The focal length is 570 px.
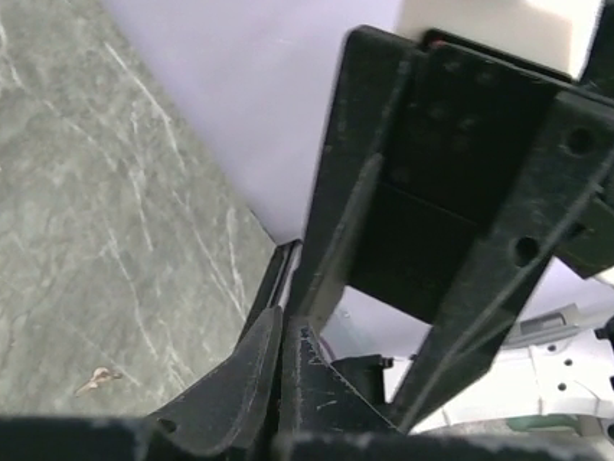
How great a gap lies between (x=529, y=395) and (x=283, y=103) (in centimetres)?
42.2

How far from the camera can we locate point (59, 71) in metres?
0.520

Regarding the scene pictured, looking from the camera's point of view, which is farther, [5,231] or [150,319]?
[150,319]

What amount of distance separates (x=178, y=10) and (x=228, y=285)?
31.3 centimetres

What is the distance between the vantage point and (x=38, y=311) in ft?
1.345

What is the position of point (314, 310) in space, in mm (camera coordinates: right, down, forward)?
(2, 25, 172)

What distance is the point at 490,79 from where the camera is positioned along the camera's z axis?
16.3 centimetres

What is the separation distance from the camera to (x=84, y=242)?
18.57 inches

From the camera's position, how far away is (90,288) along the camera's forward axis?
458mm

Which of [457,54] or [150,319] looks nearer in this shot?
[457,54]

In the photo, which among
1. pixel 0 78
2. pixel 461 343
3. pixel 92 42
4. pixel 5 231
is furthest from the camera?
pixel 92 42

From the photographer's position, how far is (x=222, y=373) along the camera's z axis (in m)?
0.098

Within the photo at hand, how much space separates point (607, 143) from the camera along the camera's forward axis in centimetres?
14.9

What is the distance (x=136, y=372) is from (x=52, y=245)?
0.123 m

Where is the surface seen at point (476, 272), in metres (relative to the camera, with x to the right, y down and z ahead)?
(0.049, 0.012, 0.161)

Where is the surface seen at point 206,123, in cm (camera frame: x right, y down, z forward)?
(-12.1, -12.9, 69.2)

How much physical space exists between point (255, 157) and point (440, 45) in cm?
57.1

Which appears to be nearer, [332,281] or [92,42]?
[332,281]

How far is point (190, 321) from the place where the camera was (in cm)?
55.0

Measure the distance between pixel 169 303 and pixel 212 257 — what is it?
0.322 feet

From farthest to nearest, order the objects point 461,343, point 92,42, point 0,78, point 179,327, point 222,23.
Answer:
point 222,23
point 92,42
point 179,327
point 0,78
point 461,343

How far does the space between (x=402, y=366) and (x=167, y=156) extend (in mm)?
331

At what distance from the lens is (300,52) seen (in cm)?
64.6
